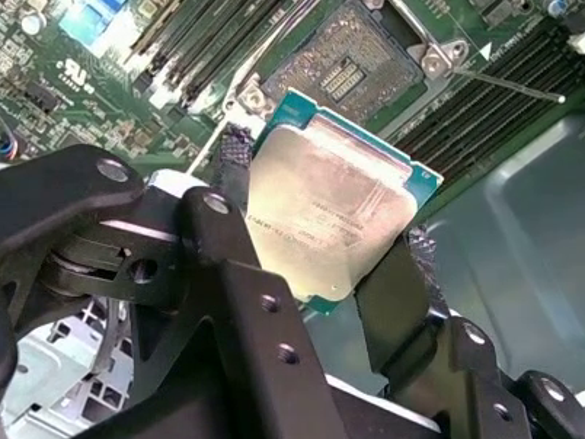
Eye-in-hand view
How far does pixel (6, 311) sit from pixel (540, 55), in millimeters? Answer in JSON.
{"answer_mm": 266}
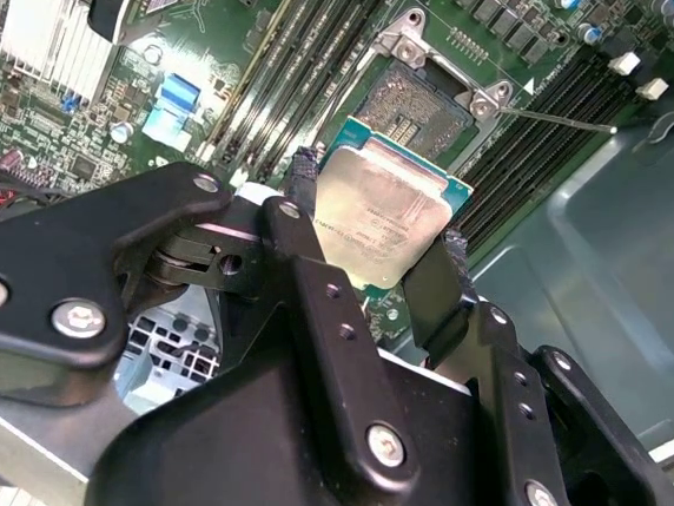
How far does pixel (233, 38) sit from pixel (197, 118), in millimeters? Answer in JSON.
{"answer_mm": 45}
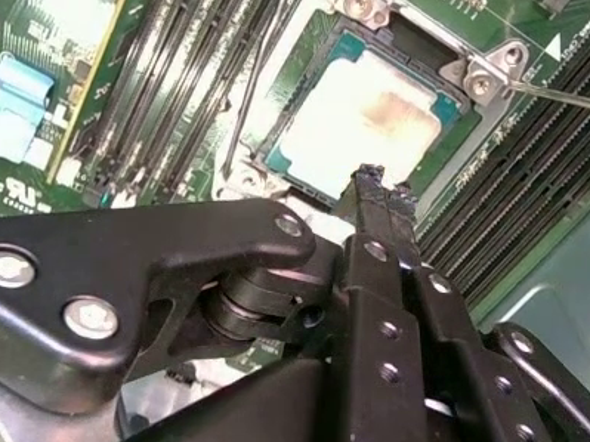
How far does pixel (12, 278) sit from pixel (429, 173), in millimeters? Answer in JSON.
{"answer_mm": 161}
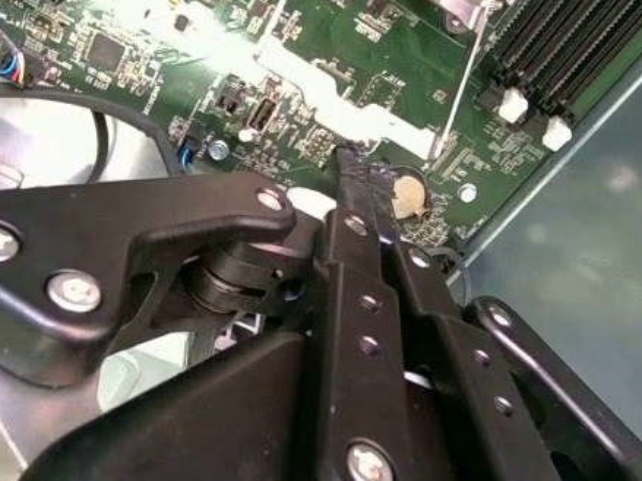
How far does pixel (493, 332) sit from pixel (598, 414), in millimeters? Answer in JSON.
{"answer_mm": 23}
